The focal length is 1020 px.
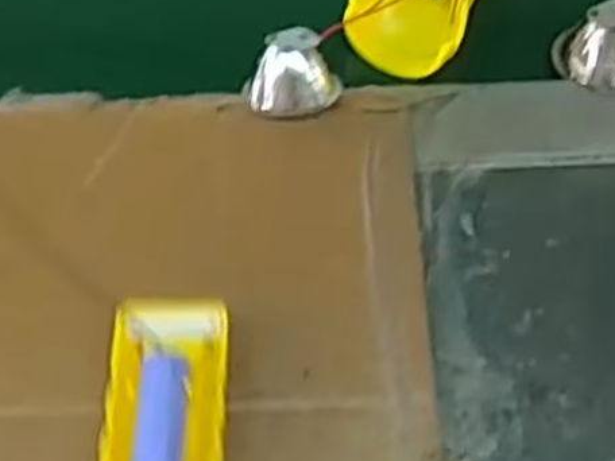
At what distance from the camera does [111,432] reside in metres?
0.36

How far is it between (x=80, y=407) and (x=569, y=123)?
22.9cm

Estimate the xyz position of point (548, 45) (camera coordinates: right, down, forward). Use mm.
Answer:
(103, -80, 438)

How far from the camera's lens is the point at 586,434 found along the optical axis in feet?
1.27

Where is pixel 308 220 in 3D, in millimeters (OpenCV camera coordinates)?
(0, -4, 411)

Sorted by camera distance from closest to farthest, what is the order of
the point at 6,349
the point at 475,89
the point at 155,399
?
the point at 155,399, the point at 6,349, the point at 475,89

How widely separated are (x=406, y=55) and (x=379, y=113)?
0.03 metres

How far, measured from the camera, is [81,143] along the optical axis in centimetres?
42.4

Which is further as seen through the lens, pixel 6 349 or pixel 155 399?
pixel 6 349

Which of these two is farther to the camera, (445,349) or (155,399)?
(445,349)

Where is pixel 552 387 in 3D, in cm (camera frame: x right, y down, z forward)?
(9.2, 5.9, 39.4)

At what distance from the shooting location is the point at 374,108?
1.396 ft

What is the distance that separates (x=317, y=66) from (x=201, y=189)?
0.234ft

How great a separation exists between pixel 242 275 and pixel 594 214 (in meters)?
0.14

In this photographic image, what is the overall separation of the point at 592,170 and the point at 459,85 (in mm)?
66

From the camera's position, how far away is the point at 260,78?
0.42 metres

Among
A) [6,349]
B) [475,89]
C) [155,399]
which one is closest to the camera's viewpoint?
[155,399]

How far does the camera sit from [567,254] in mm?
408

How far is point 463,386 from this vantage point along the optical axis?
391mm

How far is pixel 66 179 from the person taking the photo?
0.42 metres

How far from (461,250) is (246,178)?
0.09 meters

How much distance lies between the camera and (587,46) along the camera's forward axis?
42.9cm
